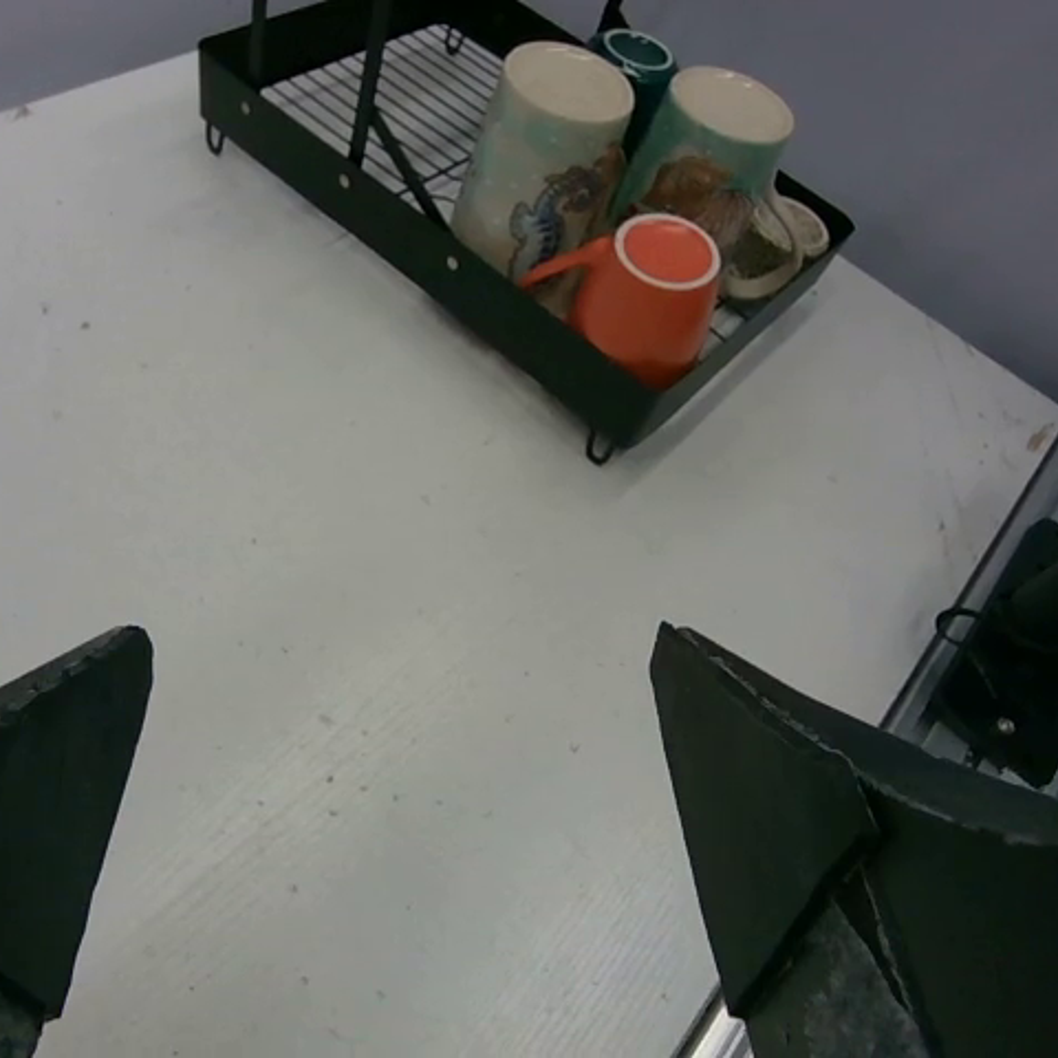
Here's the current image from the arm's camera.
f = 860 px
What gripper opening do I need for the cup at (545, 166)? [centimetres] 8.0
